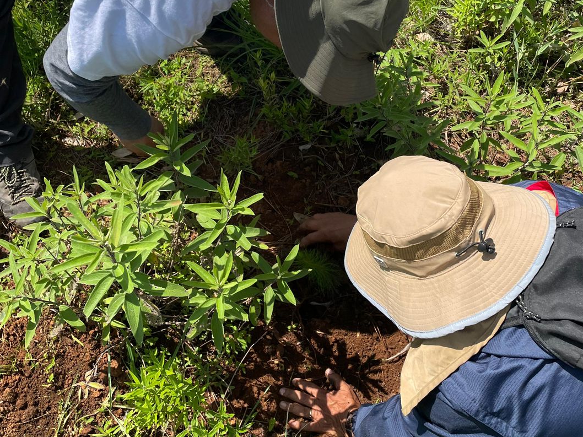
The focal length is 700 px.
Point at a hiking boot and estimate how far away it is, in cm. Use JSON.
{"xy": [16, 189], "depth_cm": 155.6}
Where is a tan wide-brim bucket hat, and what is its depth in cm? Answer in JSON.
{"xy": [444, 257], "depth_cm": 96.6}
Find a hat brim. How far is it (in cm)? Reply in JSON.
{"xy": [306, 0], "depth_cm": 105.7}
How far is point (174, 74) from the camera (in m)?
1.746
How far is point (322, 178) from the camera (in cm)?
163.9
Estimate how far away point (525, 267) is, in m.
0.980
